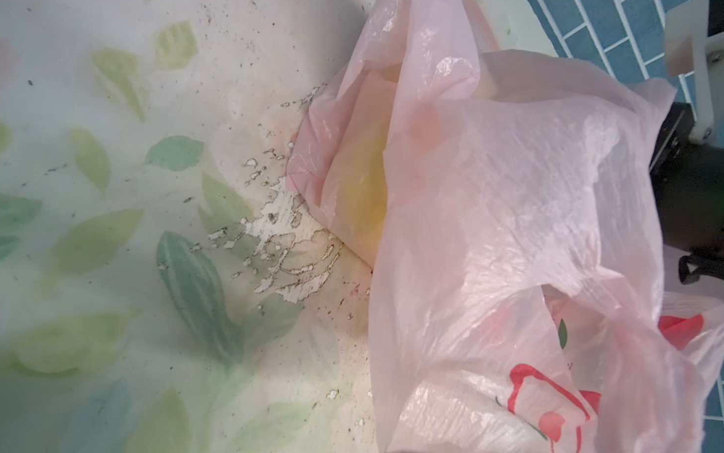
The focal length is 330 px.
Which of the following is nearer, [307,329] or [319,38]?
[307,329]

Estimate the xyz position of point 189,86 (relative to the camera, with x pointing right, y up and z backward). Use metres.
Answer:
(-0.089, 0.066, -0.189)

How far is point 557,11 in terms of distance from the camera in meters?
0.594

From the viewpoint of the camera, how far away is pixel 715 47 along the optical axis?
19.3 cm

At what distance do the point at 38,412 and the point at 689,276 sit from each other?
0.312m

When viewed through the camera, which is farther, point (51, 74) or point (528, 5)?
point (528, 5)

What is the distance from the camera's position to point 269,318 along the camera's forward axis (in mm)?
179

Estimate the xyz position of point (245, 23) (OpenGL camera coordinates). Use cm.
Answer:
(-6.9, 11.0, -22.1)

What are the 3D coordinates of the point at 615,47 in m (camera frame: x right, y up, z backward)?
(0.445, 0.286, -0.612)

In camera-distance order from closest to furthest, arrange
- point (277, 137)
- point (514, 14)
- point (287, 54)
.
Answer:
1. point (277, 137)
2. point (287, 54)
3. point (514, 14)

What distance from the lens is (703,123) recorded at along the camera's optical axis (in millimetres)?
187

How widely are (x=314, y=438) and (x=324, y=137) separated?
17.6 cm

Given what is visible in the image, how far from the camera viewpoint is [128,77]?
6.80 inches

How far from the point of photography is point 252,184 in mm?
195

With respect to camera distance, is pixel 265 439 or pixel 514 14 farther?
pixel 514 14

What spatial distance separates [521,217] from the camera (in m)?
0.095

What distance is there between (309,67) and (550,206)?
0.642 feet

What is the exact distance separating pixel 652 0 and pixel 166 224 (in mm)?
739

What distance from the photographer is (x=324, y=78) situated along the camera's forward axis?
0.815 feet

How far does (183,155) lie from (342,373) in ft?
0.462

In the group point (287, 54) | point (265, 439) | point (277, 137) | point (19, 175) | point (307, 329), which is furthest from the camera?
point (287, 54)

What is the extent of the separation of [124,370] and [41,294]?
4.0 cm

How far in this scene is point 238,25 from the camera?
0.218 metres
